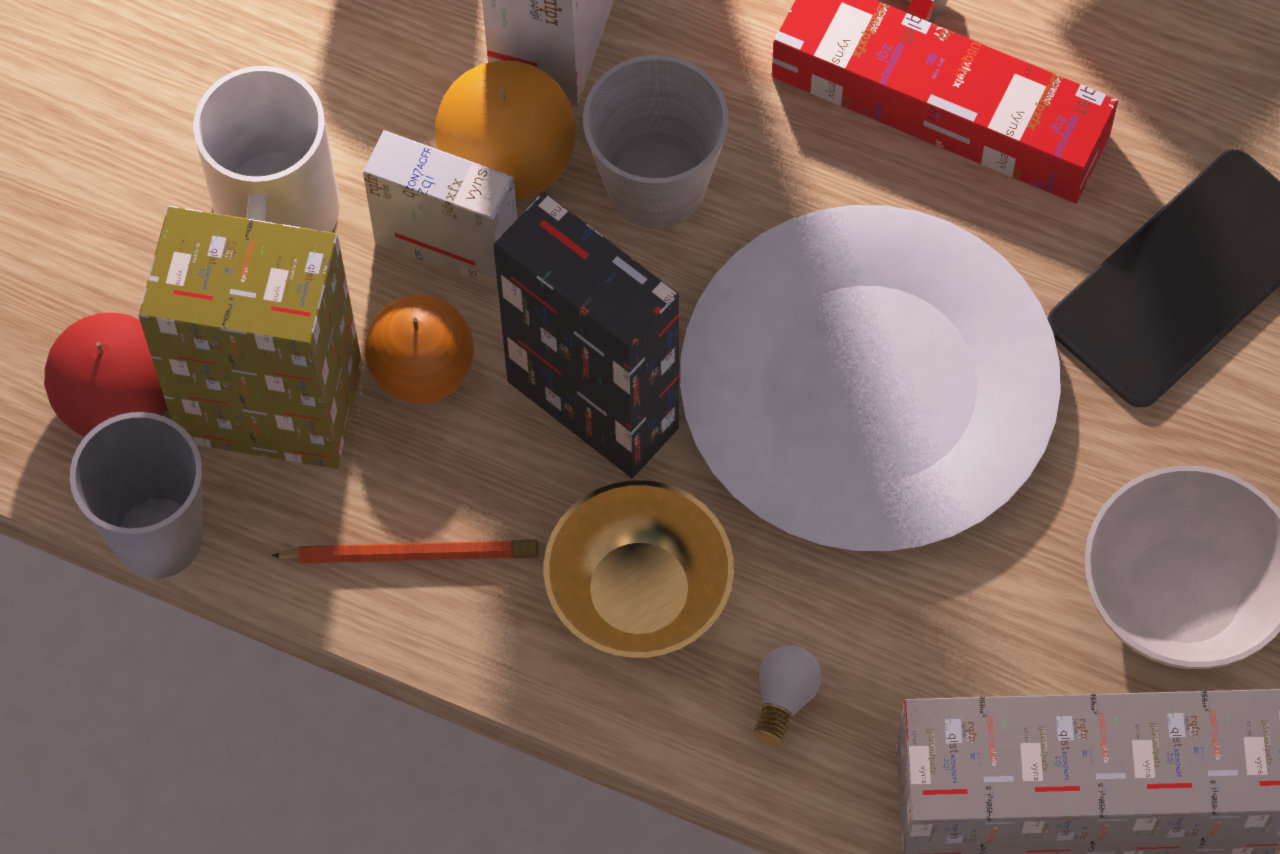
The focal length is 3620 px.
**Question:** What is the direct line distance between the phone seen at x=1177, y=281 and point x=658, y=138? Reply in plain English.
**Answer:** roughly 30 centimeters

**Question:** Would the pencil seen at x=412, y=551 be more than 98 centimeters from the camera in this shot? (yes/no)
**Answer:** yes

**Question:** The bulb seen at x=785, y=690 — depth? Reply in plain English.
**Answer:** Depth: 190 centimeters.

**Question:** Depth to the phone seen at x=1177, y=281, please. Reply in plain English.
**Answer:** It's 201 centimeters away.

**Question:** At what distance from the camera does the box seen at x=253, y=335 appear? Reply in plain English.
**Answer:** Roughly 183 centimeters from the viewpoint.

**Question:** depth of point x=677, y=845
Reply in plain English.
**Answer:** It's 264 centimeters away.

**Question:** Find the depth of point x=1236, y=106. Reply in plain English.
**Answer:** Point x=1236, y=106 sits about 207 centimeters away.

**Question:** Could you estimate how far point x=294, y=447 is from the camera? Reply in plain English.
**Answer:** 196 centimeters from the camera.

